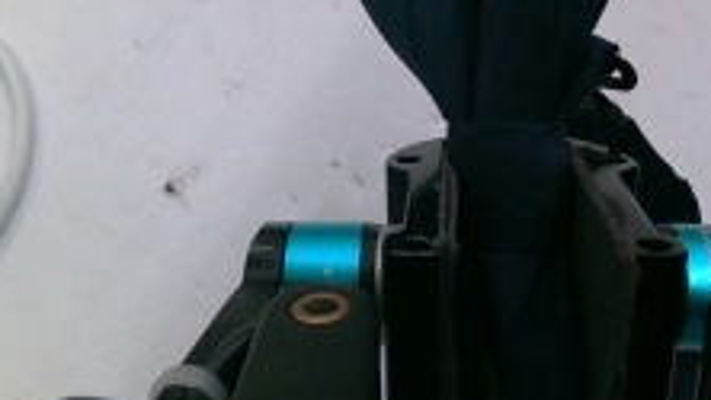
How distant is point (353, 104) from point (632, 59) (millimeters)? 98
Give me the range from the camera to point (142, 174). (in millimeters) 231
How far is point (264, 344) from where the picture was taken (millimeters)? 69
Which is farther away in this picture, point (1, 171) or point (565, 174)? point (1, 171)
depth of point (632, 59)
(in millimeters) 230
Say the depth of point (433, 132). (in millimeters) 226
